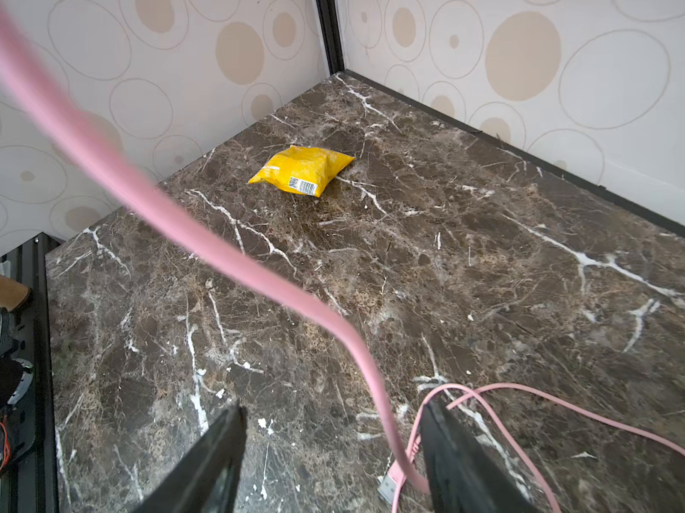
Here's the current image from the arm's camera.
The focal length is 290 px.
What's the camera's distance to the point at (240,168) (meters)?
It's 0.549 m away.
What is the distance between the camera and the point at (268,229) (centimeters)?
That's 45.3 cm.
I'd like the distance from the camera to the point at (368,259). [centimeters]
I'd estimate 39.2 cm.
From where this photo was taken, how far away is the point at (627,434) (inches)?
Its depth is about 10.0 in.
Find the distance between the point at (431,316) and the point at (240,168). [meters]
They're about 0.430 m apart.
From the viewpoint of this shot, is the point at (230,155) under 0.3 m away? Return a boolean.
False
